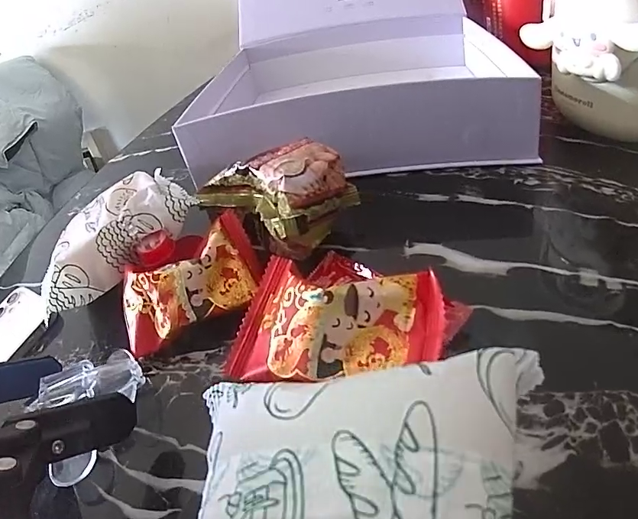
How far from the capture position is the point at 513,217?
235 mm

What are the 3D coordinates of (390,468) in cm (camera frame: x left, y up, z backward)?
(-1.3, -3.6, -7.6)

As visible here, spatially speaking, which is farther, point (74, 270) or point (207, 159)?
point (207, 159)

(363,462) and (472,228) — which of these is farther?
(472,228)

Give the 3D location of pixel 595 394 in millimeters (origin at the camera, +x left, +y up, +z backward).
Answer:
(-102, -44, -146)

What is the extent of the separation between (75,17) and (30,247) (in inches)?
27.49

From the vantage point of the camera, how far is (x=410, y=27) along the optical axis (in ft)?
1.397

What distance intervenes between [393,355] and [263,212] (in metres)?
0.093

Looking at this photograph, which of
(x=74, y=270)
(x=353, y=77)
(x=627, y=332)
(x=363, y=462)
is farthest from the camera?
(x=353, y=77)

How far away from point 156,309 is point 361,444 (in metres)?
0.149

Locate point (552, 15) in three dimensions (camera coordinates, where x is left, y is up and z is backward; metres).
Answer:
(-0.156, 0.184, -0.271)

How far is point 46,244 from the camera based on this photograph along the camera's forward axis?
34.8cm

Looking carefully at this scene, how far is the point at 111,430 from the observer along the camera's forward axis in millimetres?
150

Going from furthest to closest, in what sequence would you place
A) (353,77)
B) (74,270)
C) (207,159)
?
1. (353,77)
2. (207,159)
3. (74,270)

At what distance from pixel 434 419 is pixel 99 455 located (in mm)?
155

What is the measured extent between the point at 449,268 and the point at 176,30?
2.541ft

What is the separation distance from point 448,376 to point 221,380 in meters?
0.121

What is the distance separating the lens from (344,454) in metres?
0.081

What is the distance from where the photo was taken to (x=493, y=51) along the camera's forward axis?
1.102ft

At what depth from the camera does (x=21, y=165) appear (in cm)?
77.9

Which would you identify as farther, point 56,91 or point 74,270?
point 56,91

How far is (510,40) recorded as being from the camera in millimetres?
426

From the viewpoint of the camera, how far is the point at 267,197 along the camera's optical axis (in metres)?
0.223
